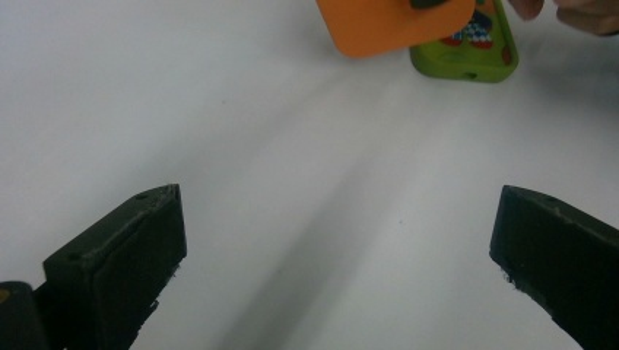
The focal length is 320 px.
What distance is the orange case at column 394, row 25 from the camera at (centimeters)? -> 17.0 cm
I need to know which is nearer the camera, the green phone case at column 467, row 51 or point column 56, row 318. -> point column 56, row 318
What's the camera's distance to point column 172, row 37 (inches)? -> 8.0 in
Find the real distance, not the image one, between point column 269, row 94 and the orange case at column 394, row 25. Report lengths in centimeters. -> 8.2 cm
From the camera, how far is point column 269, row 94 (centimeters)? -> 19.9 cm
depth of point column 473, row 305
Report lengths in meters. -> 0.172 m
